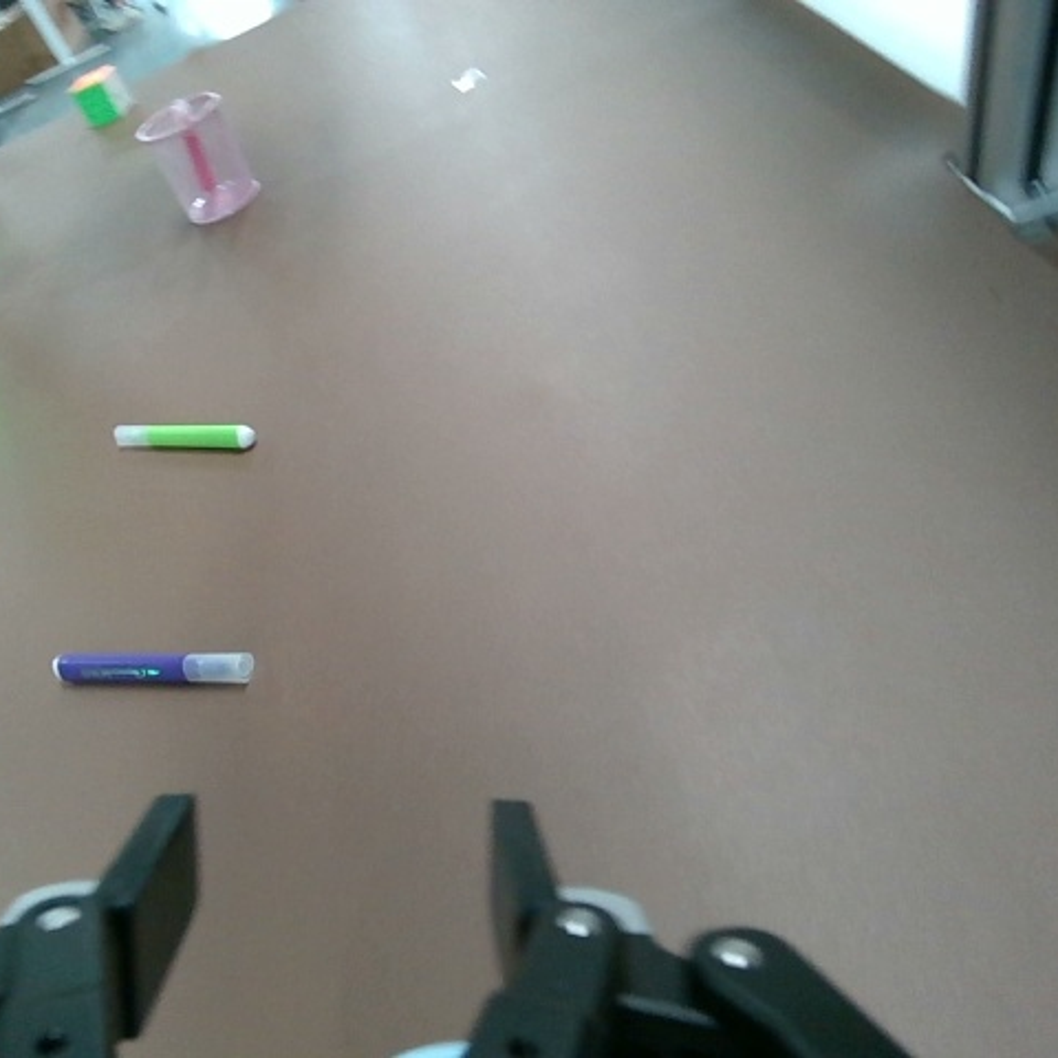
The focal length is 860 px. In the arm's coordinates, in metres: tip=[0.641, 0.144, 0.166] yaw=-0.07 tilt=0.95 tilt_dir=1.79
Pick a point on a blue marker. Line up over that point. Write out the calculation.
Blue marker: pixel (73, 666)
Going straight down, the gripper lands at: (559, 1048)
Offset right in the picture ≈ -0.246 m
Offset up in the picture ≈ 0.211 m
Picture right, in the arm's axes = (cos(yaw), sin(yaw)) = (cos(-0.07), sin(-0.07)) = (0.998, -0.070)
Picture up, in the arm's axes = (-sin(yaw), cos(yaw)) = (0.070, 0.998)
Move = offset right * picture right + offset up * picture up = -0.246 * (0.998, -0.070) + 0.211 * (0.070, 0.998) = (-0.231, 0.228) m
New position = tip + move = (0.641, 0.144) + (-0.231, 0.228) = (0.410, 0.372) m
Distance to move = sqrt((-0.231)^2 + 0.228^2) = 0.325 m
Lined up before the move (within 0.02 m)? 0.325 >= 0.02, so no
